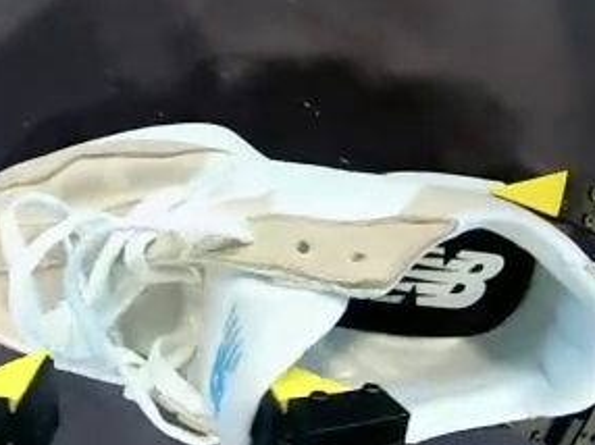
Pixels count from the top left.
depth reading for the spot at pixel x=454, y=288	191 millimeters.
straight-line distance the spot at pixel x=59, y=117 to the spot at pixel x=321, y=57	131 millimeters.
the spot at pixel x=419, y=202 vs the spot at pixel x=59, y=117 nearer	The spot at pixel x=419, y=202.
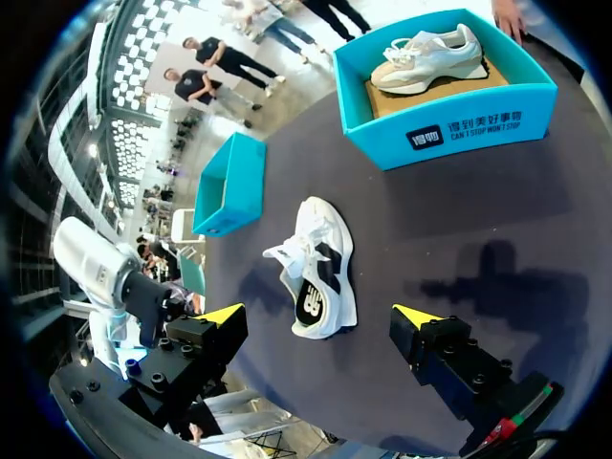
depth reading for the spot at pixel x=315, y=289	358 millimeters.
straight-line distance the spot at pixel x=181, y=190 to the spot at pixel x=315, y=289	6327 millimeters.
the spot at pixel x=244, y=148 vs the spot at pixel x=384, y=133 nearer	The spot at pixel x=384, y=133.
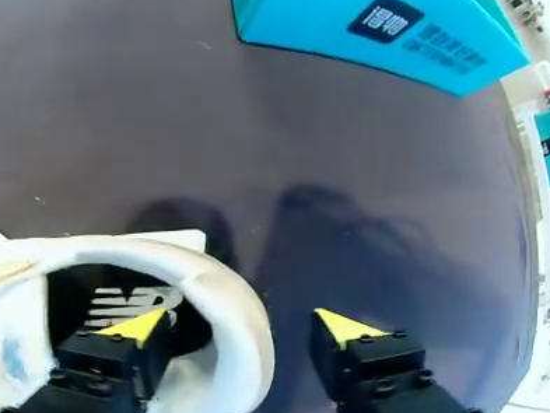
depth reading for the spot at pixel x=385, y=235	254 millimeters.
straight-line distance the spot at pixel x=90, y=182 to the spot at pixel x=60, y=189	21 millimeters.
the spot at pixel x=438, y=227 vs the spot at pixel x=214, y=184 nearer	The spot at pixel x=214, y=184.
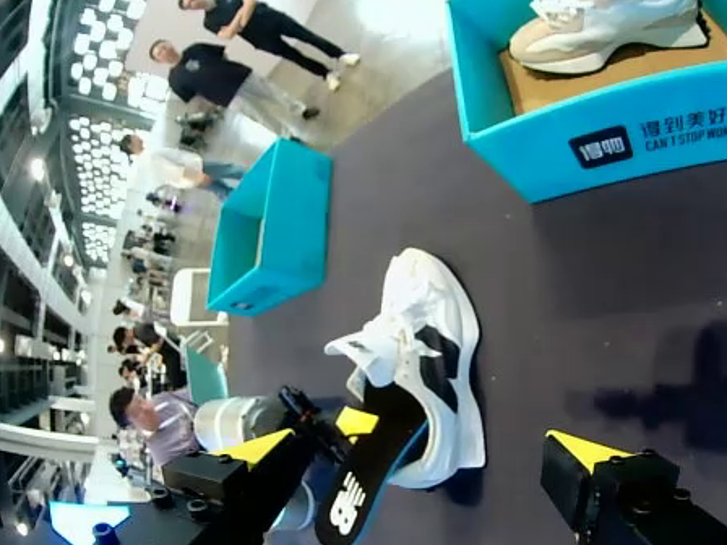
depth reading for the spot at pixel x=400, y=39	2246 millimeters.
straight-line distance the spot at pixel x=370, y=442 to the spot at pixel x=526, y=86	490 millimeters.
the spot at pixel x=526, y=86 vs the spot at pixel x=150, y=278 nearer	The spot at pixel x=526, y=86.
